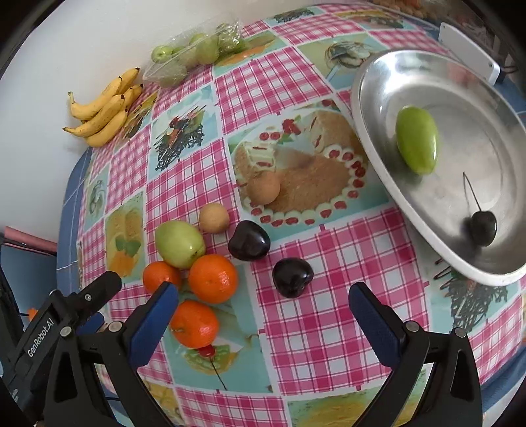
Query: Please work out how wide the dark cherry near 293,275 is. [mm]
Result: 24 mm
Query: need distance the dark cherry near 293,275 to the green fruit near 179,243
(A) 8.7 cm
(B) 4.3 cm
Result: A
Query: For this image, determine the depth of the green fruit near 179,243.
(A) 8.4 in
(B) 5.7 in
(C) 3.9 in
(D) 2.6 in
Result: B
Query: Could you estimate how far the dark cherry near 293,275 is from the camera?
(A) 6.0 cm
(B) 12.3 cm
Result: B
